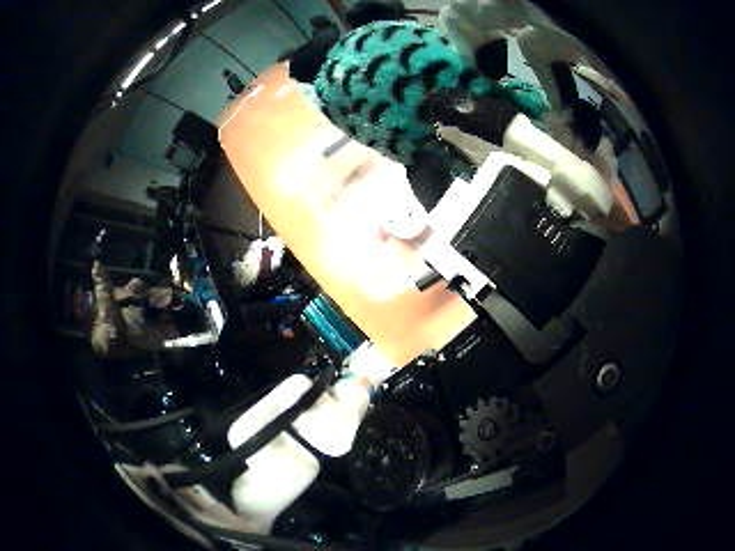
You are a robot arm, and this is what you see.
Question: Which is more close to camera, the spot at (288,269) or the spot at (357,255)? Return JSON.
Answer: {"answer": "spot at (357,255)"}

Question: depth of the spot at (214,216)
[centimeters] Return JSON.
Answer: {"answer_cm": 241.2}

Question: Find the depth of the spot at (221,223). [centimeters] Return JSON.
Answer: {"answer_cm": 228.6}

Question: The spot at (253,161) or the spot at (387,331): which one is nearer the camera? Return JSON.
Answer: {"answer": "spot at (387,331)"}

Question: If I drew a straight line from the spot at (221,223) to the spot at (387,331), how long would it be? [centimeters] Return JSON.
Answer: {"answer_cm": 316.0}

Question: what depth is the spot at (389,196) at
[centimeters] Return JSON.
Answer: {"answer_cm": 50.4}

